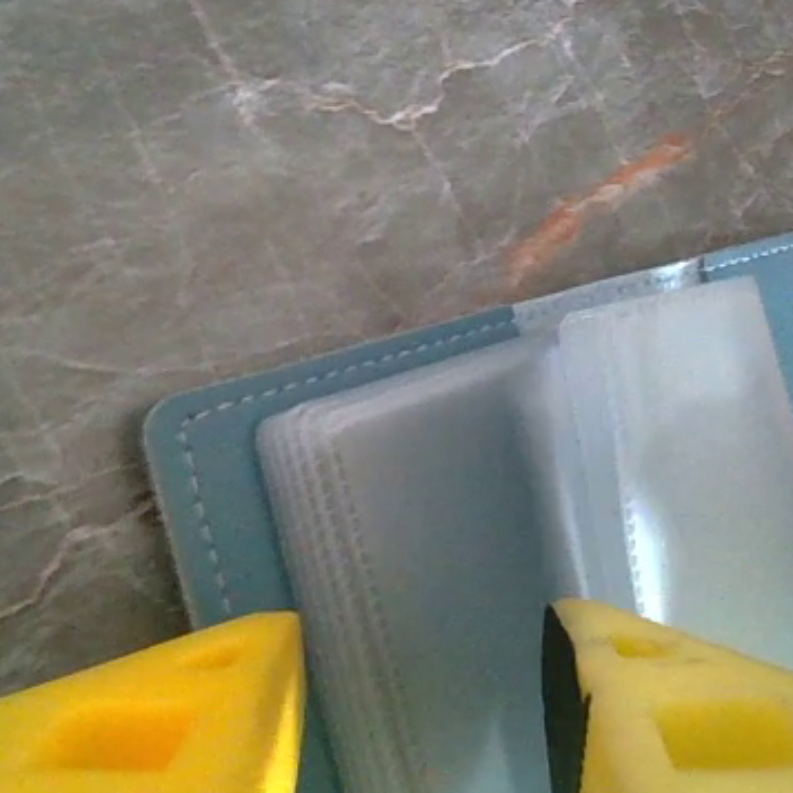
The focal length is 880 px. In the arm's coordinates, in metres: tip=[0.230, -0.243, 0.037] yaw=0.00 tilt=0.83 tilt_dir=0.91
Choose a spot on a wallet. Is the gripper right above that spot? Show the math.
Wallet: at (276, 463)
Going straight down, the gripper lands at: (384, 638)
Gap right in the picture ≈ -0.011 m
Gap up in the picture ≈ 0.020 m
Picture right, in the arm's axes = (cos(yaw), sin(yaw)) = (cos(0.00), sin(0.00)) = (1.000, 0.000)
Picture up, in the arm's axes = (-sin(yaw), cos(yaw)) = (0.000, 1.000)
Move = gap right * picture right + gap up * picture up = -0.011 * (1.000, 0.000) + 0.020 * (0.000, 1.000) = (-0.011, 0.020) m
Target = tip + move = (0.230, -0.243) + (-0.011, 0.020) = (0.219, -0.223) m
Length of the move = sqrt((-0.011)^2 + 0.020^2) = 0.023 m
Lined up (within 0.02 m)? 0.023 >= 0.02, so no
